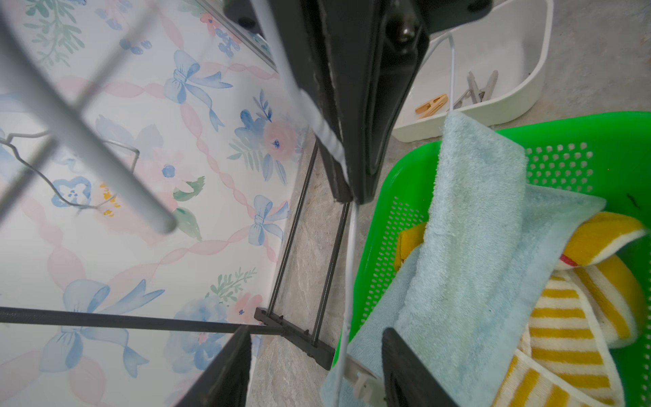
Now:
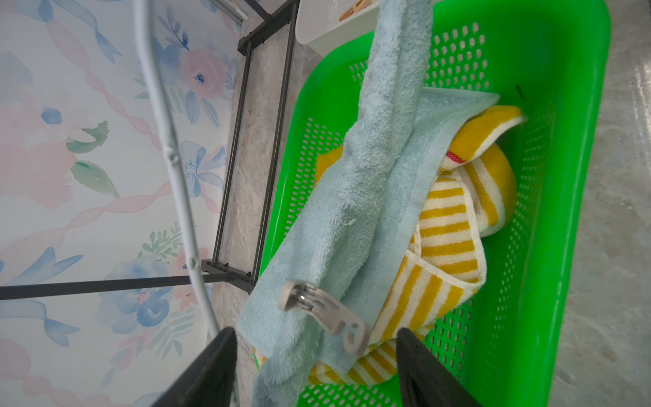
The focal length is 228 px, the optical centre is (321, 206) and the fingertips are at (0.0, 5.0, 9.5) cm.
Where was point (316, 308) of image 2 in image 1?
out of view
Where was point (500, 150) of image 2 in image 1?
[620, 260]
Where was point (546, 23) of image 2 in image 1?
out of view
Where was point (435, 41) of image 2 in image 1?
[537, 151]
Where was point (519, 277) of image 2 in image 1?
out of view
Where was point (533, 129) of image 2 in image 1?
out of view
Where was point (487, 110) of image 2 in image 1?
[598, 215]
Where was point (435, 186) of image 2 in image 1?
[546, 284]
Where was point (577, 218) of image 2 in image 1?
out of view
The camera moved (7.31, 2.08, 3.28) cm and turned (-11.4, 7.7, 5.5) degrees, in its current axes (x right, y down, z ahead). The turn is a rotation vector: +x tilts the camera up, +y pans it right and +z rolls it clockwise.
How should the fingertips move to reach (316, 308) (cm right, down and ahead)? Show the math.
In image 1: out of view, so can't triangulate
Estimated depth ~ 11.8 cm
Right of the camera ~ -0.2 cm
Down from the camera ~ 4.9 cm
Offset = (right, down, depth) - fingertips = (-0.2, 4.9, 11.8) - (0.0, 5.0, 9.5) = (-0.2, -0.1, 2.3) cm
Between the fingers? no
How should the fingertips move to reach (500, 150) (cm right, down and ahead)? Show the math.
In image 1: (620, 260)
Lens distortion: small
Without the rotation = (620, 260) rotated by (11.4, -7.7, -5.5) degrees = (547, 186)
Disparity in x = 547 - 500 = 47 px
Pixels from centre = 547 - 321 = 226 px
Depth = (focal length * move right - pixels from centre * move ahead) / disparity = (228 * 7.31 - 226 * 3.28) / 47 = (1666.68 - 741.28) / 47 = 925.4 / 47 = 19.7 cm
Right of the camera ~ 15.5 cm
Down from the camera ~ -4.6 cm
Offset = (right, down, depth) - fingertips = (15.5, -4.6, 19.7) - (0.0, 5.0, 9.5) = (15.5, -9.6, 10.2) cm
Between the fingers? no
